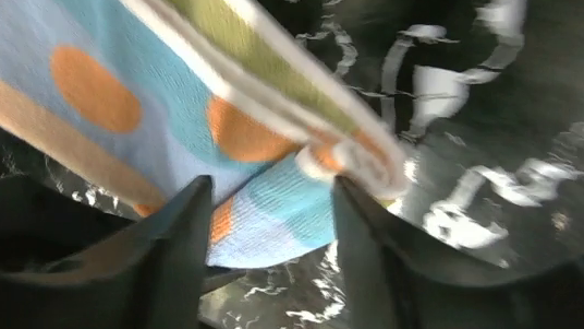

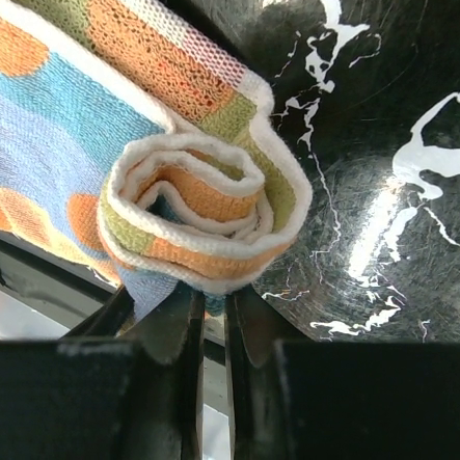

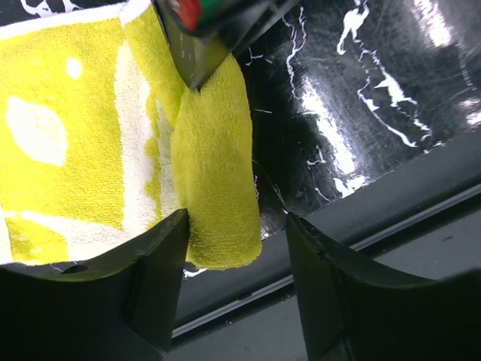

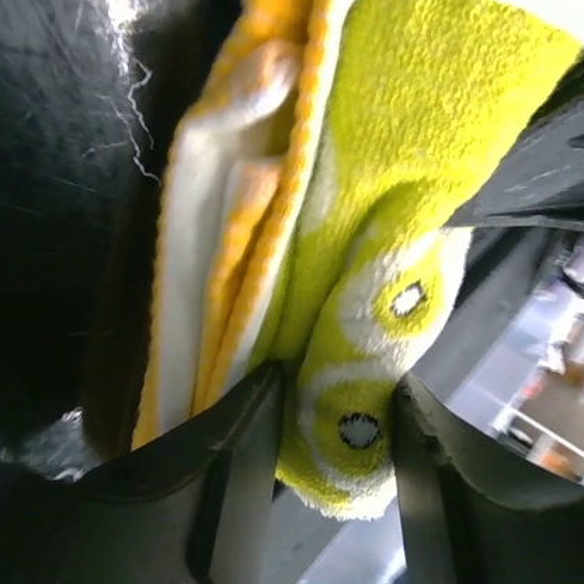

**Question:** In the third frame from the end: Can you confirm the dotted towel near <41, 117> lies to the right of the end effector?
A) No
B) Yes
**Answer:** A

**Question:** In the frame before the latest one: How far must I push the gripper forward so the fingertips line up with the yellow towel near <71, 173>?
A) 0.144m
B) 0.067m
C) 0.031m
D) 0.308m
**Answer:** C

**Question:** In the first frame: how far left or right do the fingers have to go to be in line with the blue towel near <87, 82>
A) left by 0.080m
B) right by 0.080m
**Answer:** A

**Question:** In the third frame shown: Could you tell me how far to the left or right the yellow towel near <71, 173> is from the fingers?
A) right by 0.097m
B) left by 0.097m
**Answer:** B

